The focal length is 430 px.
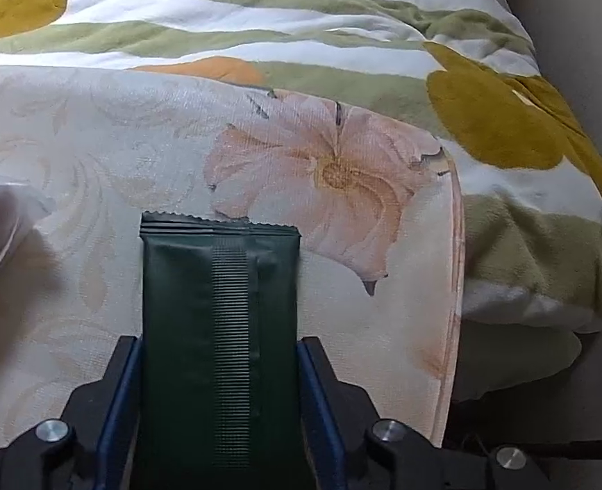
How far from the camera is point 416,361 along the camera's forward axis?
123 mm

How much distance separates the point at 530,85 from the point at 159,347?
54.7 cm

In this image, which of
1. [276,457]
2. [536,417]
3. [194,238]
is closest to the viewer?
[276,457]

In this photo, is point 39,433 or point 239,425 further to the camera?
point 239,425

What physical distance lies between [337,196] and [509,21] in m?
0.627

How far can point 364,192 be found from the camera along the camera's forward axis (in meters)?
0.158

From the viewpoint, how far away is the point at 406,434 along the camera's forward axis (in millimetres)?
80

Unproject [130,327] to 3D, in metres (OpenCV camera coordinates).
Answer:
(-0.051, 0.026, 0.121)

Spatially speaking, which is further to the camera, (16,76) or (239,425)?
(16,76)

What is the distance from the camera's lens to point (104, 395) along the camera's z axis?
8.5 cm

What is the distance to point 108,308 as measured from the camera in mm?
123

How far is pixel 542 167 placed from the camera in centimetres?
34.8

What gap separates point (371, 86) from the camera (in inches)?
14.80

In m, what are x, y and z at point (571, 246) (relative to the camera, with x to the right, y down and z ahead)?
(0.241, 0.002, 0.321)

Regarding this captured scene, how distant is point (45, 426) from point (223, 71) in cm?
35.5

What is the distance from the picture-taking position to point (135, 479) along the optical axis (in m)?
0.098

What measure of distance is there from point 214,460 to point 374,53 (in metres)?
0.422

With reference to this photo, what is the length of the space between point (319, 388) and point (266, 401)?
23 mm

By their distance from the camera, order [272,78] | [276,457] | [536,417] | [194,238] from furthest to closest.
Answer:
[536,417] > [272,78] > [194,238] > [276,457]

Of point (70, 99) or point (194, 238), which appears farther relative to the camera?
point (70, 99)

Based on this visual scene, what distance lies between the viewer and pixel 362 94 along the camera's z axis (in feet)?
1.209

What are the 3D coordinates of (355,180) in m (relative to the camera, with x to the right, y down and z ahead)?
(0.021, -0.024, 0.160)
